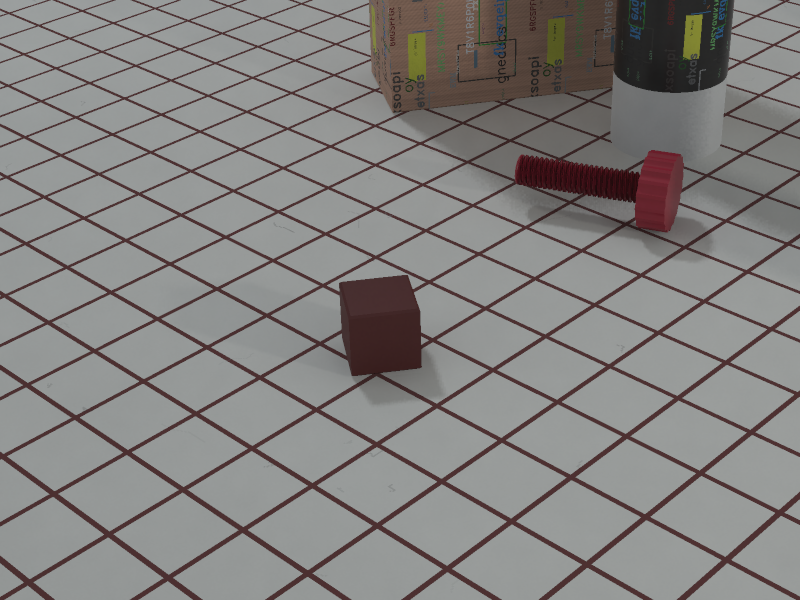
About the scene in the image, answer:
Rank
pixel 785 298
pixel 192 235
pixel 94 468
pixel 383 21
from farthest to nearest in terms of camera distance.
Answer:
pixel 383 21, pixel 192 235, pixel 785 298, pixel 94 468

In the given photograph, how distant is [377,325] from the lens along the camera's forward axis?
0.625m

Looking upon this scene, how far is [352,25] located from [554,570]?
1.749ft

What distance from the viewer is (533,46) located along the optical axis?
0.859 metres

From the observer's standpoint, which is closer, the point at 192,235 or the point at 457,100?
the point at 192,235

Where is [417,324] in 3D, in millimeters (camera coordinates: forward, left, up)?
(628, -7, -10)

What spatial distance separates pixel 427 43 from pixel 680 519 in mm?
378

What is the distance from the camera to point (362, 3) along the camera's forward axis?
1014 millimetres

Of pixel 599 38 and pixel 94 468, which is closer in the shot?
pixel 94 468

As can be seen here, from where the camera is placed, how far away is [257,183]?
79.2 cm

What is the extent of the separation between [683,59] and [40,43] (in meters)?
0.428

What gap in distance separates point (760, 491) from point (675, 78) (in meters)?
0.280

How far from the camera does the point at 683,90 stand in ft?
2.550

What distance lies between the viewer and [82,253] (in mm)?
733

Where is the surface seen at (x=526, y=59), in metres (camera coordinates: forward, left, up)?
(0.862, -0.072, 0.138)

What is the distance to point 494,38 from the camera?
851 millimetres

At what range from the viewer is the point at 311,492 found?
0.572m

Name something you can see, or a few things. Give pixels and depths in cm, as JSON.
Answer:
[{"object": "bolt", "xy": [640, 189], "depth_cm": 71.6}]
